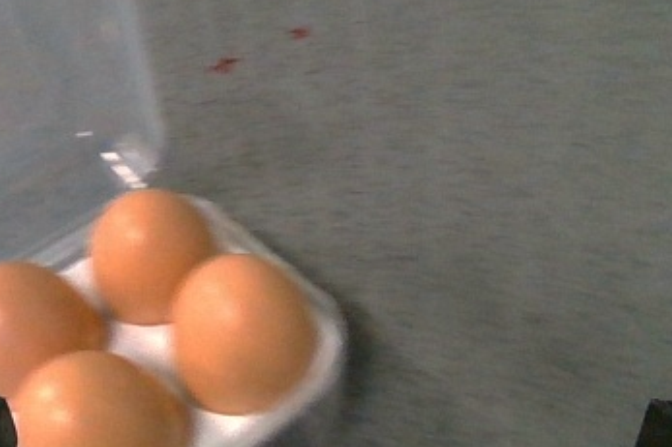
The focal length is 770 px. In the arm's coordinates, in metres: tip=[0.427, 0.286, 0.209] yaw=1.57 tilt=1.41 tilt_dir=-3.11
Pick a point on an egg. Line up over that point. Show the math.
Egg: at (103, 430)
Where the gripper would land: below the picture
Offset right in the picture ≈ -0.052 m
Offset up in the picture ≈ 0.048 m
Picture right, in the arm's axes = (cos(yaw), sin(yaw)) = (cos(1.57), sin(1.57)) = (0.001, 1.000)
Picture up, in the arm's axes = (-sin(yaw), cos(yaw)) = (-1.000, 0.001)
Move = offset right × picture right + offset up × picture up = -0.052 × (0.001, 1.000) + 0.048 × (-1.000, 0.001) = (-0.048, -0.052) m
Goal = tip + move = (0.427, 0.286) + (-0.048, -0.052) = (0.379, 0.234) m
Distance to move = √((-0.048)² + (-0.052)²) = 0.071 m
Lined up to begin with (within 0.02 m)? 0.071 ≥ 0.02, so no
